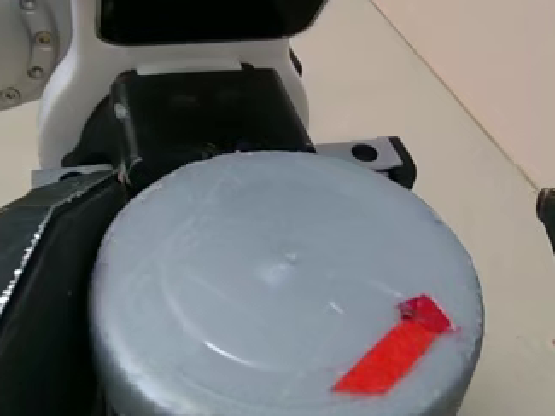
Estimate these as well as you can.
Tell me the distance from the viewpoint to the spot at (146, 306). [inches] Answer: 3.1 inches or so.
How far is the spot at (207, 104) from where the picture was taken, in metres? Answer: I'd estimate 0.132 metres.
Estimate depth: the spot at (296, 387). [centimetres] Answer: That's 7.0 centimetres.
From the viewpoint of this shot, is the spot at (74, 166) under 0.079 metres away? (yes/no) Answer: no
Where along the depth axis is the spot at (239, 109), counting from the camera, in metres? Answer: I'd estimate 0.132 metres.
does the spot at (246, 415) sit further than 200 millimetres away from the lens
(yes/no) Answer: no
